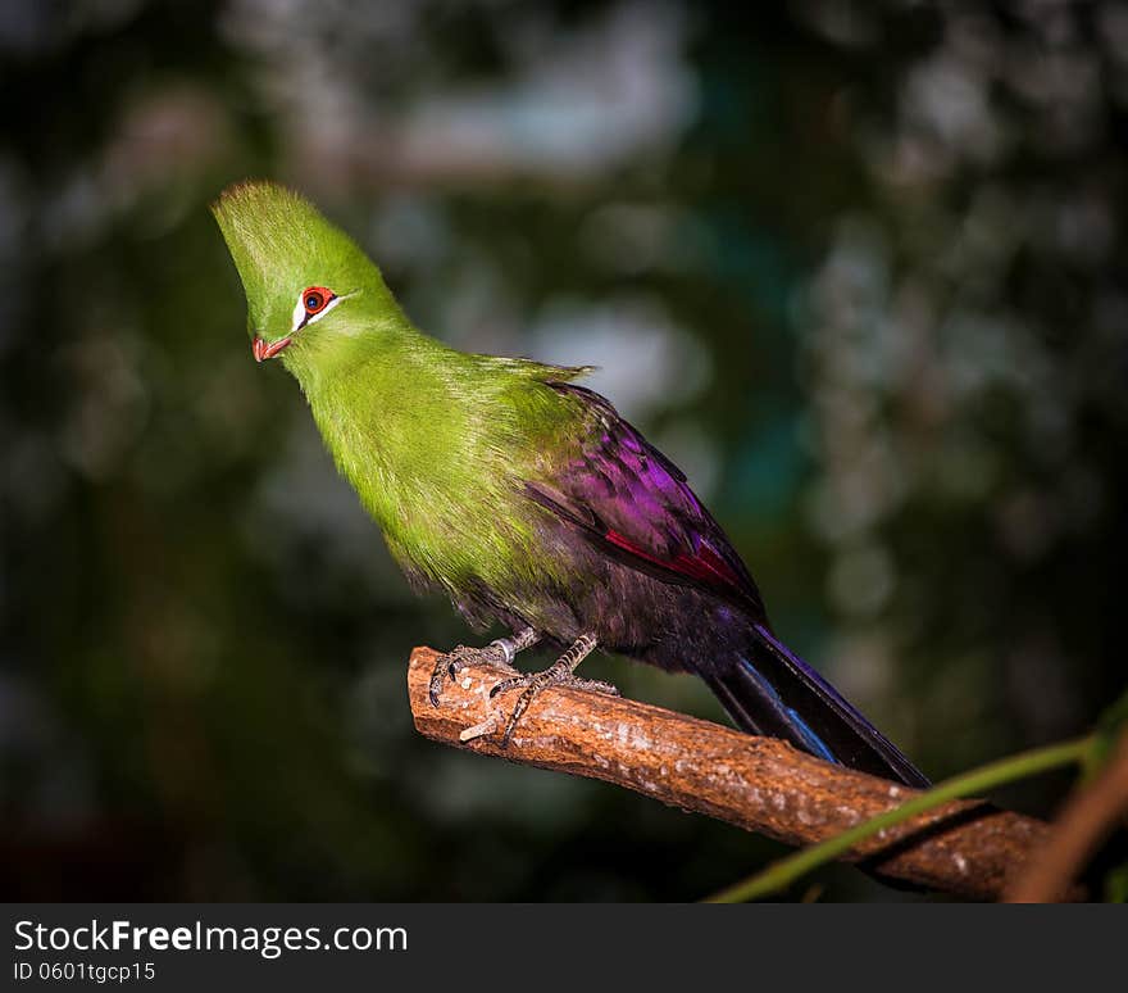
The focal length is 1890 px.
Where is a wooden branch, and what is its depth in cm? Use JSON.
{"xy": [726, 776], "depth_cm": 74.3}
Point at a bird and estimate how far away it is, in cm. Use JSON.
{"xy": [519, 494], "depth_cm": 80.8}
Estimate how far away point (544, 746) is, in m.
0.79
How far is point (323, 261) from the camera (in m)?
0.75
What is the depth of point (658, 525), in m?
0.83
